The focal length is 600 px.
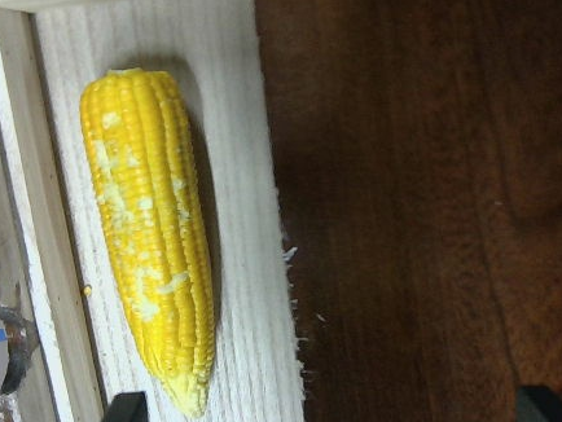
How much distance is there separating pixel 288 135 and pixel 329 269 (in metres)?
0.057

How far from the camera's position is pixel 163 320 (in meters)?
0.295

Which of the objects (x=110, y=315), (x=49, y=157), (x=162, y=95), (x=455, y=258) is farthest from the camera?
(x=110, y=315)

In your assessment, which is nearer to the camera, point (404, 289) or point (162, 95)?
point (404, 289)

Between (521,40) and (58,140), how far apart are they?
0.757 feet

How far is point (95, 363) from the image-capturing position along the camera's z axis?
34.9cm

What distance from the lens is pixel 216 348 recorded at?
0.350 m

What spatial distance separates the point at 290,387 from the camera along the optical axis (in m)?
0.359

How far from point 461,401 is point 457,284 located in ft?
0.172

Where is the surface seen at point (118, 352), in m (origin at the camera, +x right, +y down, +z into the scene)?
(-0.093, 0.081, 0.348)

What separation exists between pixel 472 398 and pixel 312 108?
0.460 ft

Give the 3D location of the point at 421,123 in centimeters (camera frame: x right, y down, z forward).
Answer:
(5.4, -3.4, 23.2)

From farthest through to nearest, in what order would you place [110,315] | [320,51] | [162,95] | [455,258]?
1. [110,315]
2. [162,95]
3. [455,258]
4. [320,51]

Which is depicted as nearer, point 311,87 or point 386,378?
point 311,87

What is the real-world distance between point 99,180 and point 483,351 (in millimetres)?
189

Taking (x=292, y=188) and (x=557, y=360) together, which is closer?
(x=292, y=188)

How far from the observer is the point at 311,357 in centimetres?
25.0

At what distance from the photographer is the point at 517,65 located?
0.229m

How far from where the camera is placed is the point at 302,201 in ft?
0.774

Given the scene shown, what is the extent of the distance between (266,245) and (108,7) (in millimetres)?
150

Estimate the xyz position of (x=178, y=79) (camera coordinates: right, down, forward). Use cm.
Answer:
(-5.4, -6.9, 31.2)

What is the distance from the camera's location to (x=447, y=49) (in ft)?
0.742

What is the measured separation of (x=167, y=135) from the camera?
0.929 ft
